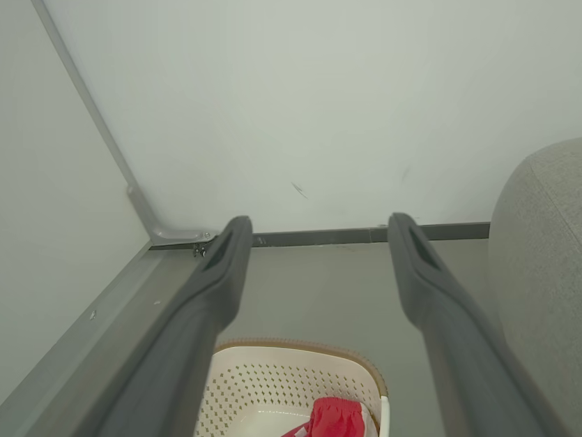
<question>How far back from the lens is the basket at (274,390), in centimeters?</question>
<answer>In camera coordinates, the basket at (274,390) has a depth of 59.8cm.</answer>
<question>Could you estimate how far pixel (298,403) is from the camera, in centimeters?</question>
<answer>Pixel (298,403) is at a depth of 59.2cm.</answer>
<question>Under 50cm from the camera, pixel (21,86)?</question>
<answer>no</answer>
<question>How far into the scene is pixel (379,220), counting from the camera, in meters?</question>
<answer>The distance between the lens and pixel (379,220) is 0.881m.</answer>
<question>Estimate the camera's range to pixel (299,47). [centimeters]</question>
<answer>Measured from the camera, pixel (299,47) is 69.7cm away.</answer>
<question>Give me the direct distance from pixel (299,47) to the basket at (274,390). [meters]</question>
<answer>The distance of pixel (299,47) from the basket at (274,390) is about 0.652m.</answer>
